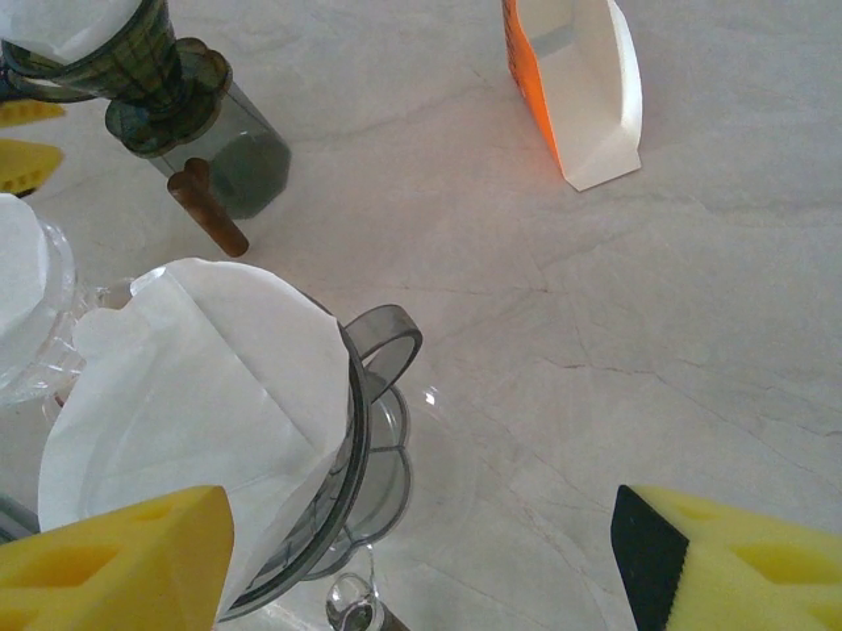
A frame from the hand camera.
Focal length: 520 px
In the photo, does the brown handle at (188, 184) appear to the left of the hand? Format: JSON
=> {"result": true}
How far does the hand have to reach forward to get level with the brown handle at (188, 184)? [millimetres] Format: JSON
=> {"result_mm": 271}
